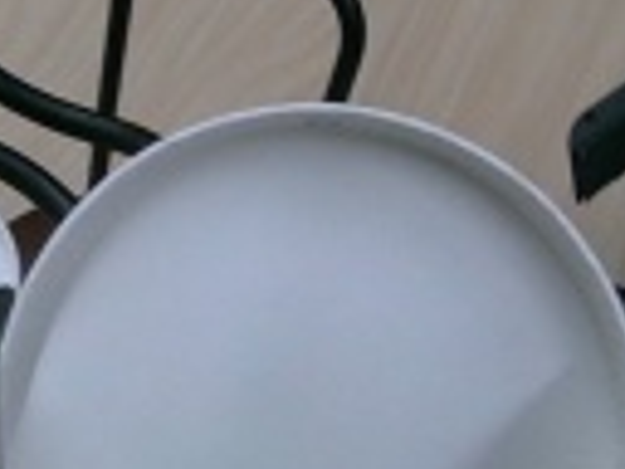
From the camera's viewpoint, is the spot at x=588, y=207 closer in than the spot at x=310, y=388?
No.

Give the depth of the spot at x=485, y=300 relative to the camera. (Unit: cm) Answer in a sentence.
The estimated depth of the spot at x=485, y=300 from the camera is 8.7 cm.

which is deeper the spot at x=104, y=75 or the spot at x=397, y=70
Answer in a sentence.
Of the pair the spot at x=104, y=75 and the spot at x=397, y=70, the one farther out is the spot at x=397, y=70.

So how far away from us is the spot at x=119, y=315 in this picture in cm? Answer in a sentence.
In this image, the depth of the spot at x=119, y=315 is roughly 8.4 cm.

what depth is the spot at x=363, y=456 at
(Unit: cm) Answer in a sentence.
The distance between the lens and the spot at x=363, y=456 is 8.5 cm.

